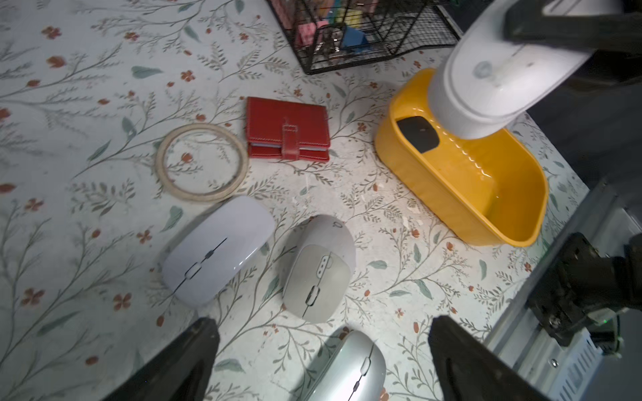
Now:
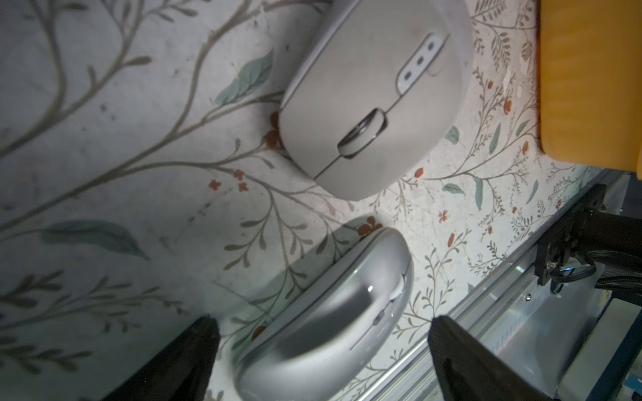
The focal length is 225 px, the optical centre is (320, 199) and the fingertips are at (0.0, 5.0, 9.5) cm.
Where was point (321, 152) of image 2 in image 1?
[301, 306]
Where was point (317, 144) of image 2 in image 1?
[298, 303]
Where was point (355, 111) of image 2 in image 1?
[306, 289]
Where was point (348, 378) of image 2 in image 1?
out of view
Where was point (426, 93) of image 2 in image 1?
[331, 272]
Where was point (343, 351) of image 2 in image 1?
out of view
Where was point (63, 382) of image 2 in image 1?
out of view
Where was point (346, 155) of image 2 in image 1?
[310, 305]
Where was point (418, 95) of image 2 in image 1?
[326, 275]
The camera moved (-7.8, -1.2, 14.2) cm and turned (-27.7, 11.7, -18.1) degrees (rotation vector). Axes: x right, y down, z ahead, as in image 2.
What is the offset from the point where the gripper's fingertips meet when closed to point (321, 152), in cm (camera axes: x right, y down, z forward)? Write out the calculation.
In image 1: (301, 306)
Lens distortion: small
Without the rotation = (301, 306) rotated by (27.7, -11.7, 18.1) degrees = (242, 176)
Parallax in x = 242 - 321 = -79 px
Pixels from centre = 242 - 320 = -78 px
Depth = (focal length · move right - pixels from centre · move ahead) / parallax = (225 · (-7.8) - (-78) · 14.2) / (-79) = (-1755 - (-1107.6)) / (-79) = -647.4 / (-79) = 8.2 cm
Right of the camera = (x - centre x) · depth / focal length = (321 - 320) · 8.2 / 225 = 0.0 cm
Down from the camera = (y - centre y) · depth / focal length = (152 - 199) · 8.2 / 225 = -1.7 cm
From the fingertips = (right, down, depth) - fingertips = (0.0, -1.7, 8.2) - (0.0, 5.0, 9.5) = (0.0, -6.7, -1.3) cm
Would the fingertips close on that exact spot? no
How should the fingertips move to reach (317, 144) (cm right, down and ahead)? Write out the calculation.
In image 1: (298, 303)
Lens distortion: small
Without the rotation = (298, 303) rotated by (27.7, -11.7, 18.1) degrees = (240, 173)
Parallax in x = 240 - 317 = -77 px
Pixels from centre = 240 - 320 = -80 px
Depth = (focal length · move right - pixels from centre · move ahead) / parallax = (225 · (-7.8) - (-80) · 14.2) / (-77) = (-1755 - (-1136)) / (-77) = -619 / (-77) = 8.0 cm
Right of the camera ≈ -0.1 cm
Down from the camera ≈ -1.8 cm
From the fingertips = (right, down, depth) - fingertips = (-0.1, -1.8, 8.0) - (0.0, 5.0, 9.5) = (-0.1, -6.8, -1.5) cm
Would the fingertips close on that exact spot? no
